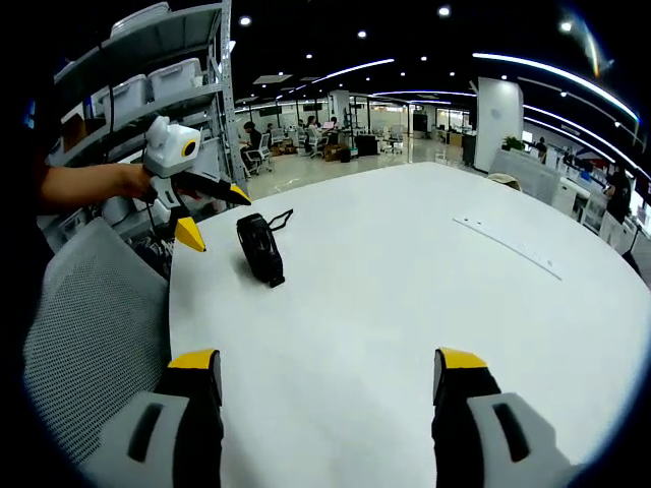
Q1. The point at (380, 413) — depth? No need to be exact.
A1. 15cm

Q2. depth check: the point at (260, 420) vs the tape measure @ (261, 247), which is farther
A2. the tape measure @ (261, 247)

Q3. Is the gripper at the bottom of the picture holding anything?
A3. No, its two yellow-tipped fingers are apart with nothing between them.

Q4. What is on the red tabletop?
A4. The tabletop is white, not red.

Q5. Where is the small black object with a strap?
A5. On the white table

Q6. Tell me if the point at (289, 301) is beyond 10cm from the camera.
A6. yes

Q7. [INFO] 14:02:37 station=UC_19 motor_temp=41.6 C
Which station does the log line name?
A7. UC_19

